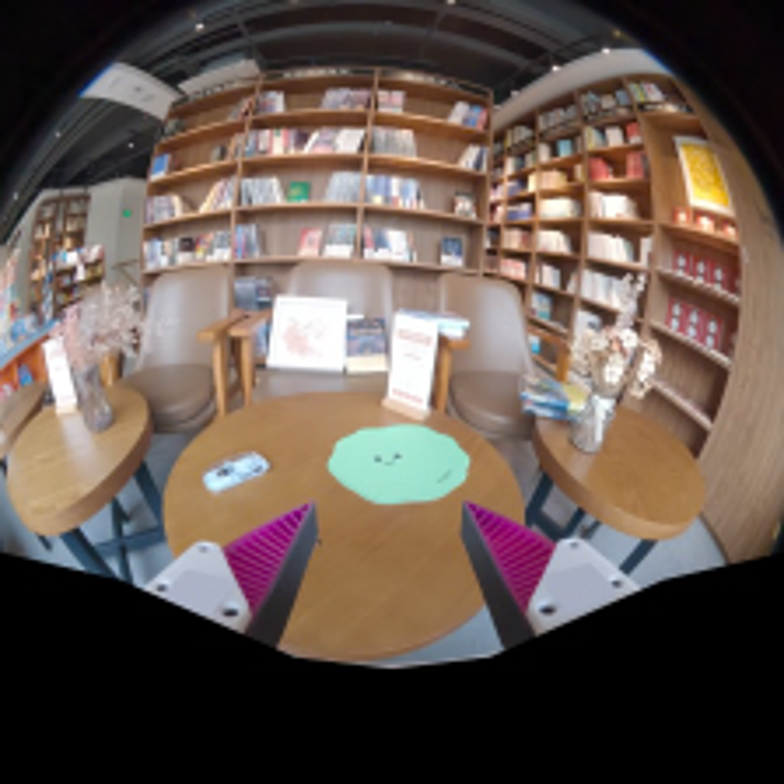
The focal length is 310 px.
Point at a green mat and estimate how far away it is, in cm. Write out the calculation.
Location: (397, 463)
Edge pixels: (327, 463), (467, 463)
Size in the image = 467 − 327 = 140 px
True size ≈ 25.1 cm
Distance from the camera = focal length × true size / size in the image = 310 × 25.1 / 140 = 55.6 cm
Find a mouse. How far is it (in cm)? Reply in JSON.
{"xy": [236, 470], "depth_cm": 43.0}
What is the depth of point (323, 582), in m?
0.300
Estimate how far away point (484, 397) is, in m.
1.057
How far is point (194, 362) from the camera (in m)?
1.102
